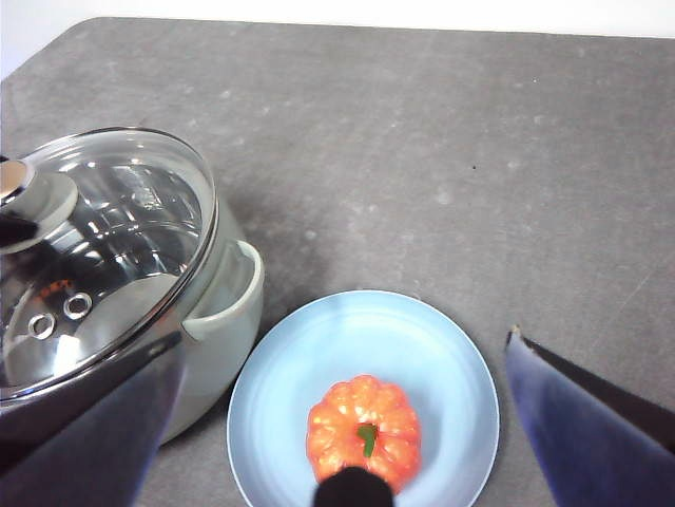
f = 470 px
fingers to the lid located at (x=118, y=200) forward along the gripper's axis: 292 mm
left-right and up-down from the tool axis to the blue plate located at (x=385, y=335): 34 mm right / 140 mm down
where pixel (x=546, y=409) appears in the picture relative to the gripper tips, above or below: below
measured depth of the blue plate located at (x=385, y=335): 405 mm
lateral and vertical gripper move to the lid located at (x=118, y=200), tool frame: 198 mm left / 37 mm down
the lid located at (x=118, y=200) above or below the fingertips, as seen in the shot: above
